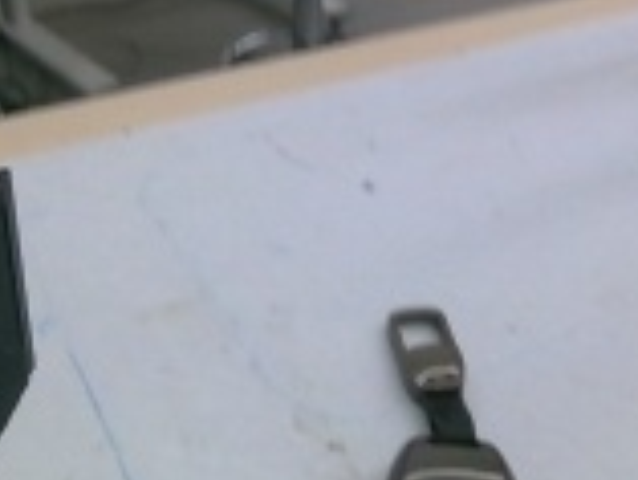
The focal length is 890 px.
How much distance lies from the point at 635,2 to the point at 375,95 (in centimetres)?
23.7

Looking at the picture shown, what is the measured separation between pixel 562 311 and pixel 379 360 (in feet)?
0.246

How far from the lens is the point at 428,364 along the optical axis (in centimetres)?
30.2

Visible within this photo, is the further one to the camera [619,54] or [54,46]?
[54,46]

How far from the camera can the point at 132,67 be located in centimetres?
184.8

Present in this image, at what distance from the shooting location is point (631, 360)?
1.035ft

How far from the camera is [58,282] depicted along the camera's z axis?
0.345m

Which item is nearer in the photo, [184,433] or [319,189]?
[184,433]

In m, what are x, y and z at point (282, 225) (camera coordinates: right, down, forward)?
(-0.015, -0.007, 0.375)

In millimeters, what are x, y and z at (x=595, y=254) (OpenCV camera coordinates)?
(115, 6, 363)

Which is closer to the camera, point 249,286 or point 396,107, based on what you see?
point 249,286

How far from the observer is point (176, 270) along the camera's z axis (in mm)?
351

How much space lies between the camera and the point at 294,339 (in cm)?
32.3

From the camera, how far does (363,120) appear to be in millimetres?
444

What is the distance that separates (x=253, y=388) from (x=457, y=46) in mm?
292

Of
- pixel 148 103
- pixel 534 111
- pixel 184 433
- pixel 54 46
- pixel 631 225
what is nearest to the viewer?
pixel 184 433

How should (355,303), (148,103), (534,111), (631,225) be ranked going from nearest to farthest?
(355,303), (631,225), (534,111), (148,103)

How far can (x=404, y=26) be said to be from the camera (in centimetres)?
203.6

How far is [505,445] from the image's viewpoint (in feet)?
0.941

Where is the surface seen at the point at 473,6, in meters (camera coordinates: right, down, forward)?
(0.386, -0.582, 2.140)

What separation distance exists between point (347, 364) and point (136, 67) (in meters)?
1.636

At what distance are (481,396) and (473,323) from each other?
1.37 inches

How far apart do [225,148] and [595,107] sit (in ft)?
0.644
